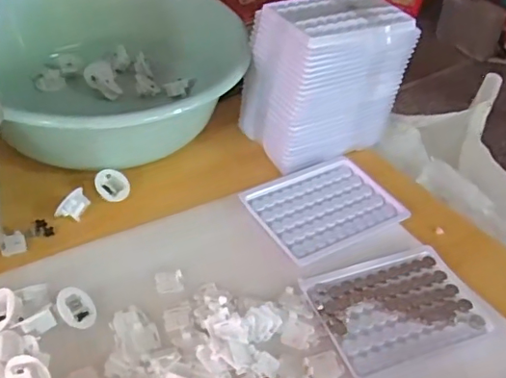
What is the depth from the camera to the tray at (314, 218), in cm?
50.7
